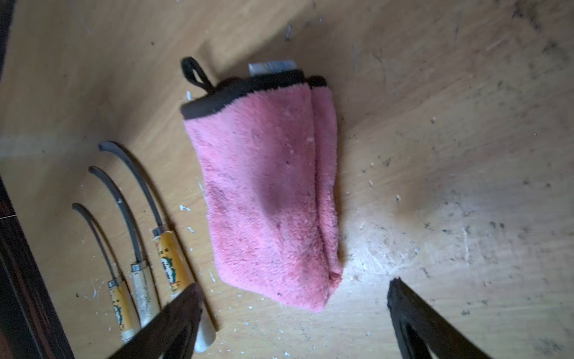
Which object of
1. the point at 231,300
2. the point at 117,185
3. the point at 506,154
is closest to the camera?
the point at 506,154

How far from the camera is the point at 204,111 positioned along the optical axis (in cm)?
12.1

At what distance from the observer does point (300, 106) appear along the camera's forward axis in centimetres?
11.1

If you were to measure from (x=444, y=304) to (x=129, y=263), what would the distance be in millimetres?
393

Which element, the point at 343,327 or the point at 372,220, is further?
the point at 343,327

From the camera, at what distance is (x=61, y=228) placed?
0.413 meters

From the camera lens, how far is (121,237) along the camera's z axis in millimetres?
303

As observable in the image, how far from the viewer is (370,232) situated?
0.454ft

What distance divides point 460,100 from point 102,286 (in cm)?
56.0

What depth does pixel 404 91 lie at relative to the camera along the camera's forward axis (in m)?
0.116

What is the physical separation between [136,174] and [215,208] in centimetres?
16.9

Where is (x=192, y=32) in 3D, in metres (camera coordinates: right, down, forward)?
(-0.086, -0.119, 0.177)

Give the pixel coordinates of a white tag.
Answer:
(271, 66)

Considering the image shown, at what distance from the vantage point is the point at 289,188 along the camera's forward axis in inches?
4.58

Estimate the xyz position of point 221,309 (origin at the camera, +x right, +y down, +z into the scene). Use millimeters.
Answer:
(-76, 138, 226)

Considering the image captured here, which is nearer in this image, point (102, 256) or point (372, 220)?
point (372, 220)

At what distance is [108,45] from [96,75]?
0.048 metres

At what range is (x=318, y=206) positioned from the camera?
0.129m
